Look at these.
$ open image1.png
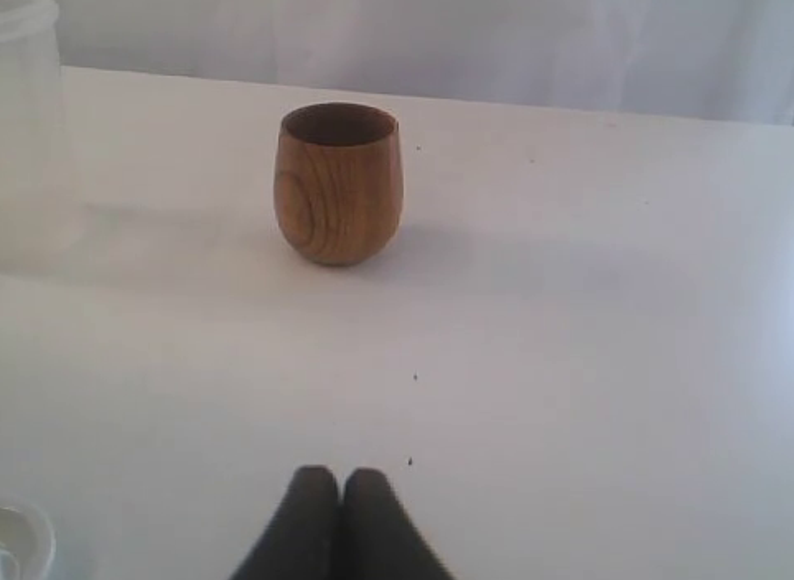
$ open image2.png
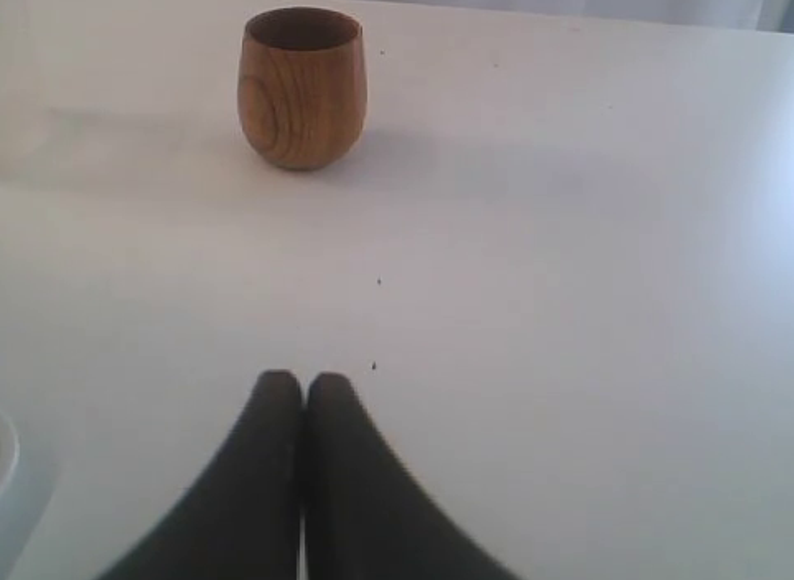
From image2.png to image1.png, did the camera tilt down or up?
Up.

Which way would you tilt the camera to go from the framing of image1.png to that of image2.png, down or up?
Down.

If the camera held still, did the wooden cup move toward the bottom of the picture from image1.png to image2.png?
No.

